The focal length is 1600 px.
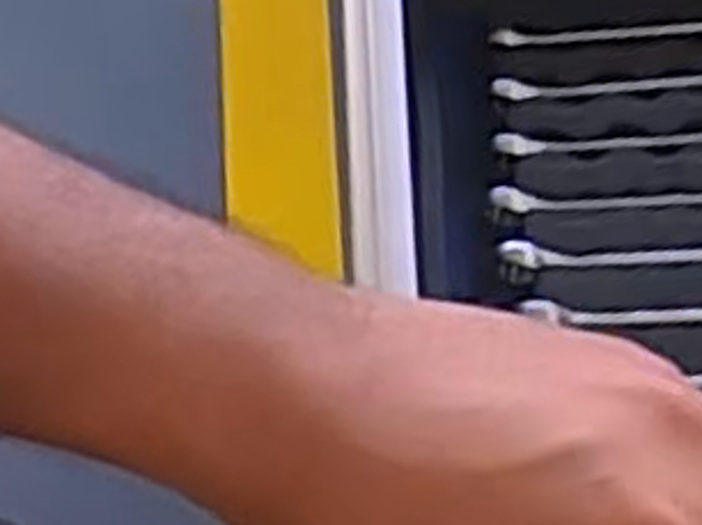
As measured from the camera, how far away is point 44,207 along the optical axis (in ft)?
1.06

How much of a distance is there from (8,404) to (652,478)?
130 millimetres

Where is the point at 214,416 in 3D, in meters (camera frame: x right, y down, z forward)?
(-0.027, 0.030, 0.316)

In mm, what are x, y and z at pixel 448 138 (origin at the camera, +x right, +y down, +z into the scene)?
(38, -48, 619)

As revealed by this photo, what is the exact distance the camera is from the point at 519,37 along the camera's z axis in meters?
0.63

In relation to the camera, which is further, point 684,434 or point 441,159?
point 441,159

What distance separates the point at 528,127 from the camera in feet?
2.03

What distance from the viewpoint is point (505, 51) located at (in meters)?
0.63

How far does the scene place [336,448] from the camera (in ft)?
1.02

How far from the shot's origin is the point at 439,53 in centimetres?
62.1

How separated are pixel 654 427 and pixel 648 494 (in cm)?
1.6

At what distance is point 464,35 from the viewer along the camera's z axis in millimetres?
626

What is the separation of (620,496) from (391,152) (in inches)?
13.04

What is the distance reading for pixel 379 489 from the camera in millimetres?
310

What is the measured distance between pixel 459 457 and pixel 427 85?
1.083 feet

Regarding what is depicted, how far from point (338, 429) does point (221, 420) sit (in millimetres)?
24

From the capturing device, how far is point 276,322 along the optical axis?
32.2 cm

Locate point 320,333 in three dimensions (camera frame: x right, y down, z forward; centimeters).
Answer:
(-0.6, 1.4, 32.4)

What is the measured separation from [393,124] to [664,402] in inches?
12.45

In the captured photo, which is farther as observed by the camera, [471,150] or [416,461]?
[471,150]
